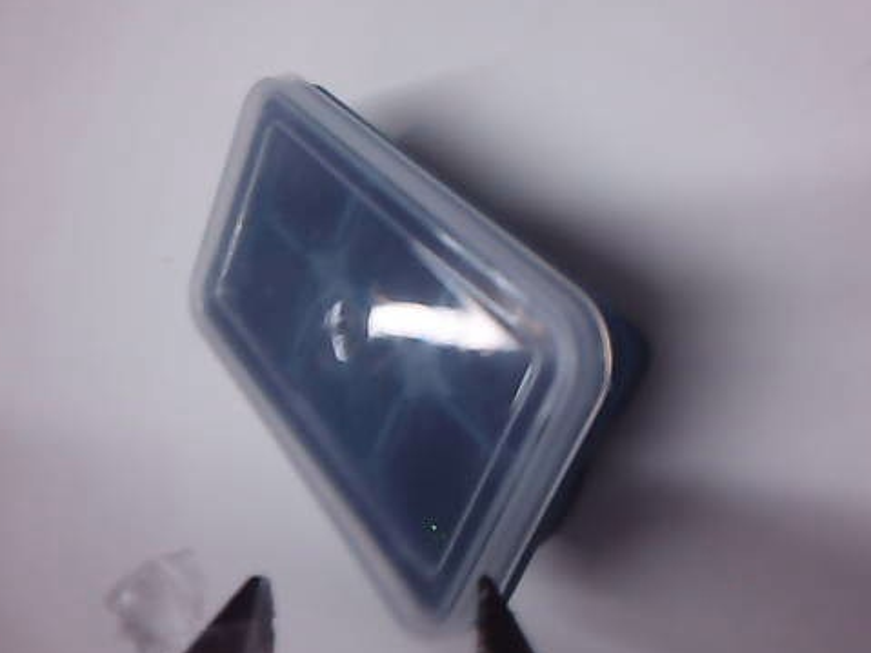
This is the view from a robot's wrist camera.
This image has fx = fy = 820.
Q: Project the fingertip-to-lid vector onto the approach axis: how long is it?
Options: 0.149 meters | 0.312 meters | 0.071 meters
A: 0.071 meters
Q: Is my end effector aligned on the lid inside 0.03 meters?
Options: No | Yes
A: Yes
